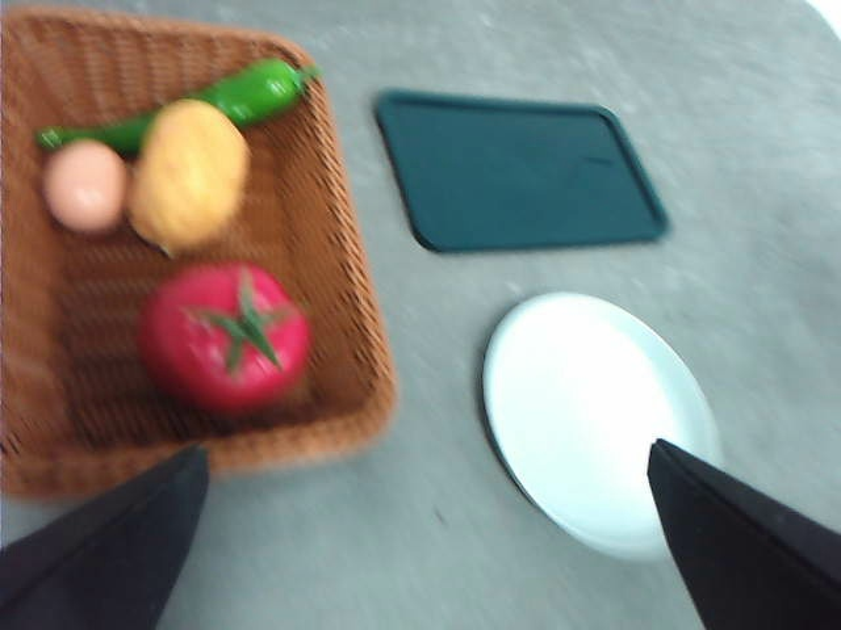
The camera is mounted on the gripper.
Edge to edge, the tomato spans 3.2 inches.
Looking at the tomato and the green pepper, what sits nearer the lens is the tomato.
A string stretched from the white plate @ x=585, y=386 to the green pepper @ x=270, y=85 would measure 12.2 inches.
